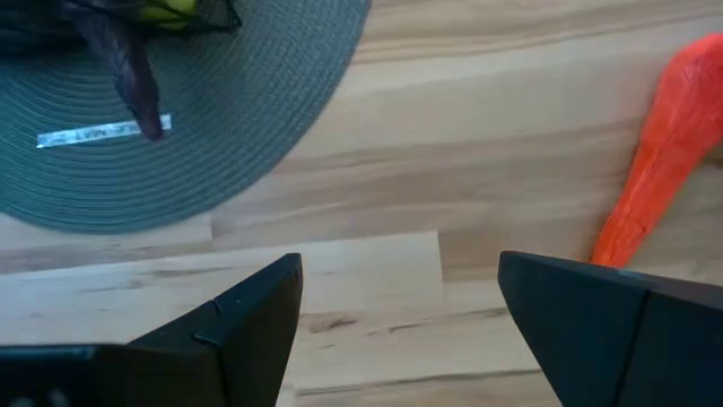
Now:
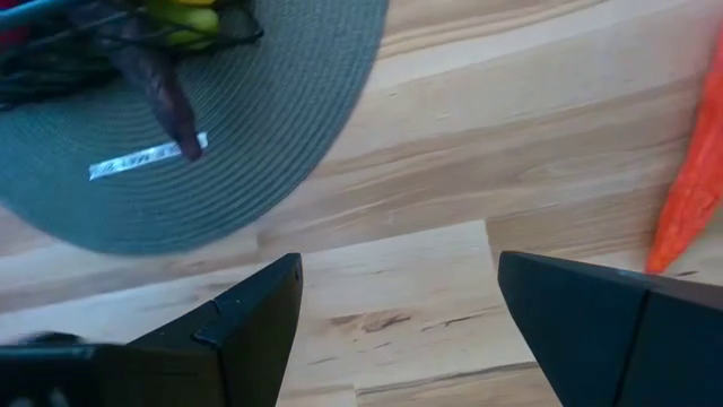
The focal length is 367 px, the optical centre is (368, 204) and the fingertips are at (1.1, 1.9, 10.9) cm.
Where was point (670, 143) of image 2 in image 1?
[610, 177]
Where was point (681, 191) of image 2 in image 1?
[616, 221]
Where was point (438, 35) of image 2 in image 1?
[410, 50]
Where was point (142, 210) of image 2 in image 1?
[91, 187]
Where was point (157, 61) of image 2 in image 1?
[125, 34]
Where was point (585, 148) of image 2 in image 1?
[535, 173]
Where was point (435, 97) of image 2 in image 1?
[402, 108]
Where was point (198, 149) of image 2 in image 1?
[159, 130]
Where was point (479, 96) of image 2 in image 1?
[443, 113]
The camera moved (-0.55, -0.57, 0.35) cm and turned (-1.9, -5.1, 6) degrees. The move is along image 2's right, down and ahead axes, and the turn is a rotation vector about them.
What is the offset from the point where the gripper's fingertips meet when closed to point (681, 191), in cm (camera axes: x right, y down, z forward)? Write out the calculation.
In image 1: (616, 221)
Lens distortion: small, but the point shifts too little to triangulate reliably
Depth by eye ≈ 19.2 cm
Right of the camera ≈ 16.6 cm
Down from the camera ≈ -0.7 cm
From the fingertips = (right, down, depth) - fingertips = (16.6, -0.7, 19.2) - (1.1, 1.9, 10.9) = (15.5, -2.6, 8.3) cm
Between the fingers? no
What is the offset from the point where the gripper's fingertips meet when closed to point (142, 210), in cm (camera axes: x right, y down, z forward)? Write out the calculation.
In image 1: (91, 187)
Lens distortion: small
With the camera's turn undone = (91, 187) rotated by (1.9, 5.1, -6) degrees = (138, 202)
Shift in y = 202 - 210 = -8 px, too small to triangulate
Depth by eye ≈ 25.6 cm
Right of the camera = (x - centre x) * depth / focal length = (142 - 368) * 25.6 / 367 = -15.8 cm
Down from the camera = (y - centre y) * depth / focal length = (210 - 204) * 25.6 / 367 = 0.4 cm
From the fingertips = (right, down, depth) - fingertips = (-15.8, 0.4, 25.6) - (1.1, 1.9, 10.9) = (-16.9, -1.5, 14.7) cm
Between the fingers? no
